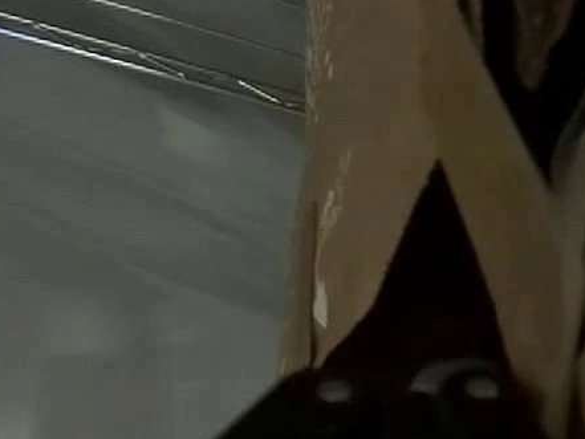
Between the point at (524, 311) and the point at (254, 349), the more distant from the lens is the point at (254, 349).
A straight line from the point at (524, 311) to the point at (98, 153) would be 71 centimeters long.
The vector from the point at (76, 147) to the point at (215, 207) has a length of 12 centimeters.
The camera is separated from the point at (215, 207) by 83 centimeters.
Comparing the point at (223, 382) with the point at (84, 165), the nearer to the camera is the point at (223, 382).
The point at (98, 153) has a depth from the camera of 82 centimeters.
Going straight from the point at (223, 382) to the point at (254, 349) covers 5 centimeters.
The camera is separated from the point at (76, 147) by 80 centimeters.
